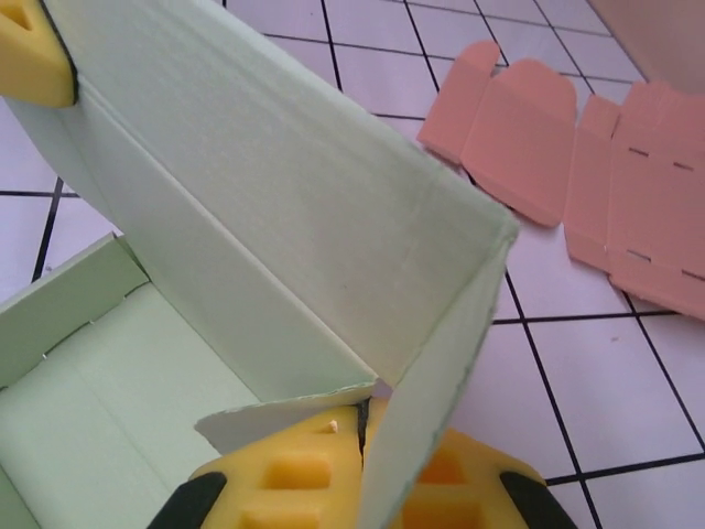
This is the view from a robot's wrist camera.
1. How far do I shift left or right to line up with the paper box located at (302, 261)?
left 0.4 in
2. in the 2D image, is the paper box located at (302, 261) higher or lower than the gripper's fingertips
higher
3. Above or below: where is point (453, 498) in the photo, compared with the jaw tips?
below
